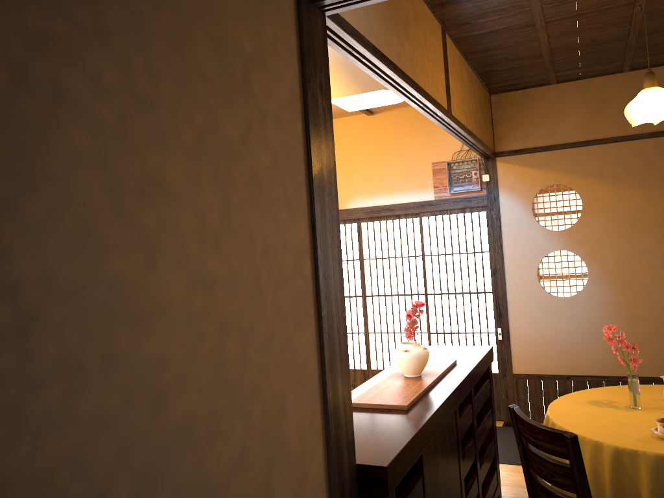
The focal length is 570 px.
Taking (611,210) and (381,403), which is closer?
(381,403)

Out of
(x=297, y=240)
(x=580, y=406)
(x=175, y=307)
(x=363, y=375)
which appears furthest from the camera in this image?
(x=363, y=375)

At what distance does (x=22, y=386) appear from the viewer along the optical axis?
823 millimetres

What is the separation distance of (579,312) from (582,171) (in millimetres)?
1239

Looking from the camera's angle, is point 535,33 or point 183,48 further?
point 535,33

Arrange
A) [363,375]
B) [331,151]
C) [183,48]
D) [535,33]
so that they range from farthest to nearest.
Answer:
1. [363,375]
2. [535,33]
3. [331,151]
4. [183,48]

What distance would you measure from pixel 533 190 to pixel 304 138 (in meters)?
3.99

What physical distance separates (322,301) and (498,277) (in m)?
3.95

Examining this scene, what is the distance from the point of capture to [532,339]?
5219 millimetres

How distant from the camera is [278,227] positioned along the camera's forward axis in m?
1.54

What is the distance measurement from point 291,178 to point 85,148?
0.73 meters

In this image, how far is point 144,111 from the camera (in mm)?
1097

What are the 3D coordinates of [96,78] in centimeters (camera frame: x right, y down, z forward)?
(-41, -27, 99)

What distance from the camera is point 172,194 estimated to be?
1.15 meters

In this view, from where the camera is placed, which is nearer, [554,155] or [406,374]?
[406,374]

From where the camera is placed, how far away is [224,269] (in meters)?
1.30

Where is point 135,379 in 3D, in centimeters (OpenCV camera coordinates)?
(-35, 26, 102)

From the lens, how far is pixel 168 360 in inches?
43.5

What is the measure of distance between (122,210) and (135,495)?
50cm

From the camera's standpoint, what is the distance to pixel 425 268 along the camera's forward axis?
5.65m

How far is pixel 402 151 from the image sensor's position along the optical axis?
5733mm

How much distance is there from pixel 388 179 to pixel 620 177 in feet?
6.86

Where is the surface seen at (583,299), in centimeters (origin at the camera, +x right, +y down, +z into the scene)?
(221, 59, 505)
